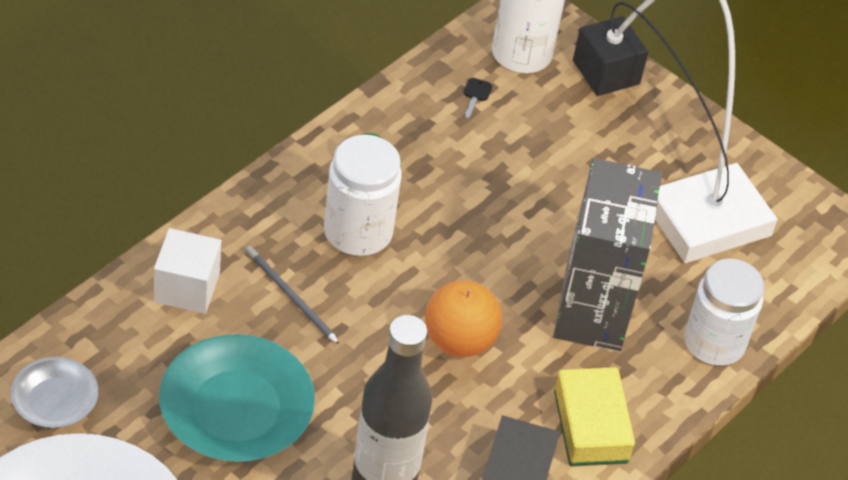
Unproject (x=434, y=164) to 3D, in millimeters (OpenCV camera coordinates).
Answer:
(11, -77, 2261)

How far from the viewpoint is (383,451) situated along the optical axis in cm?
191.6

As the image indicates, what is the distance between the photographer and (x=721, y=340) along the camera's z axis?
209.5 cm

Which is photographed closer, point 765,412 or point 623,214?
point 623,214

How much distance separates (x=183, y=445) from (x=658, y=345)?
474 mm

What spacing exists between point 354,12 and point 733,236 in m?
1.352

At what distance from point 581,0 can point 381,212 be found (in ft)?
4.815

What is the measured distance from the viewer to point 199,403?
2.036 m

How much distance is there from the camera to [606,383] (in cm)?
206.2

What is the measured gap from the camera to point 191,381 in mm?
2046

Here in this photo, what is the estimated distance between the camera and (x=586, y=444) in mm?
2015

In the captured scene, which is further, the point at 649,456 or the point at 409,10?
the point at 409,10

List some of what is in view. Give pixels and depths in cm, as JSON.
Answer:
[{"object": "bottle", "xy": [395, 409], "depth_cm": 187.4}]

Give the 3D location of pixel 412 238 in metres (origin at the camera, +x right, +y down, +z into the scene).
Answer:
(-0.011, -0.001, 2.195)

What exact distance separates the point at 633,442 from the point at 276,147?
19.68 inches

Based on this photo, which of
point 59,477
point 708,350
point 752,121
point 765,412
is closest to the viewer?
point 59,477

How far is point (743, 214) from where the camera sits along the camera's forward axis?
7.288ft

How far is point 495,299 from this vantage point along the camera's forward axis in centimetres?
208.5
